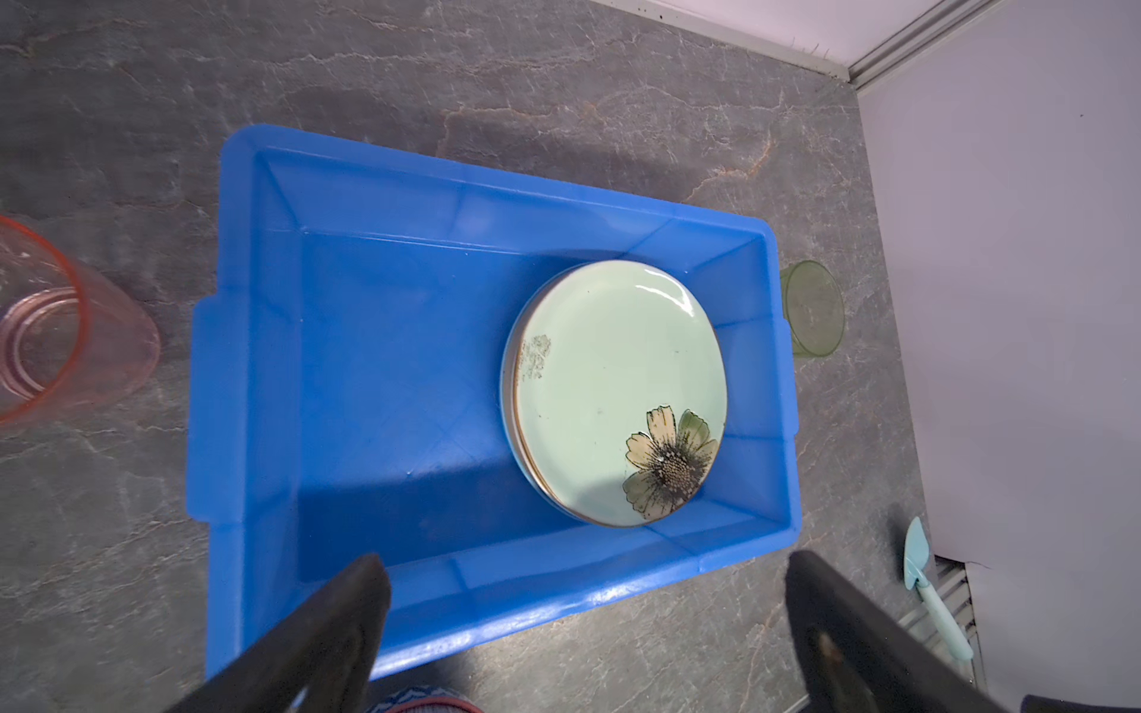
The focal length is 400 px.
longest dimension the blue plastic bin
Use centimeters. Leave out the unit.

37.4

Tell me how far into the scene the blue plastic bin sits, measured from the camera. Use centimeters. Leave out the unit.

28.9

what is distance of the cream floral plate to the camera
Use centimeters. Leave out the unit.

33.2

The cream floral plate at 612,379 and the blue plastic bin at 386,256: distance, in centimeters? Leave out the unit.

19.2

